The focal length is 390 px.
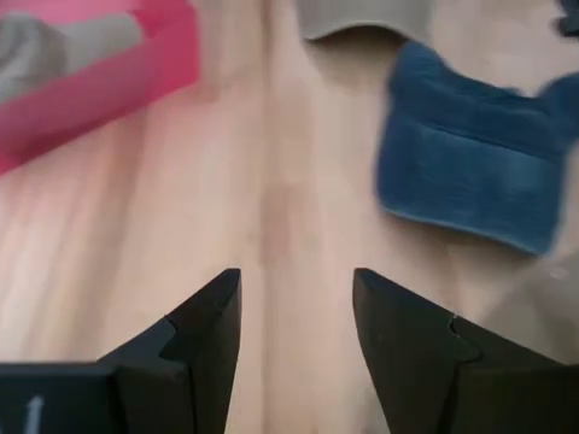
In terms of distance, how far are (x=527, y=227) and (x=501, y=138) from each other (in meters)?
0.067

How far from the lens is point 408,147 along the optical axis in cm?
31.2

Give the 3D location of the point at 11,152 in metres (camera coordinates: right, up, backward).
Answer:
(-0.246, 0.057, -0.328)

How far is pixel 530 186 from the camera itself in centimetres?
28.5

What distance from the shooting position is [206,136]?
14.22 inches

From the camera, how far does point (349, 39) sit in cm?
43.5

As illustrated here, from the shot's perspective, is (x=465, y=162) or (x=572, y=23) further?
(x=572, y=23)

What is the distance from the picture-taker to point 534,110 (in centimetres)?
30.3

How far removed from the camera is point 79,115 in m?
0.343

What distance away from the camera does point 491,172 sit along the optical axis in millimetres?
284

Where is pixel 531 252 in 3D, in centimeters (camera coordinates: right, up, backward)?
(16.5, -2.4, -27.6)

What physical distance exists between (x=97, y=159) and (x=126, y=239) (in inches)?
3.68

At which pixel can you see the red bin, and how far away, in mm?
[44, 72], 334 mm

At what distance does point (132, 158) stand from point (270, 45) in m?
0.202

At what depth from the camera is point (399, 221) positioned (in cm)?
31.4

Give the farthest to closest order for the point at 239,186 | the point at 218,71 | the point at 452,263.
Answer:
the point at 218,71, the point at 239,186, the point at 452,263

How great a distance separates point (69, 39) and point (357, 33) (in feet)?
0.975

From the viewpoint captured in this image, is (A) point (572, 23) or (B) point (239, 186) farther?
(A) point (572, 23)
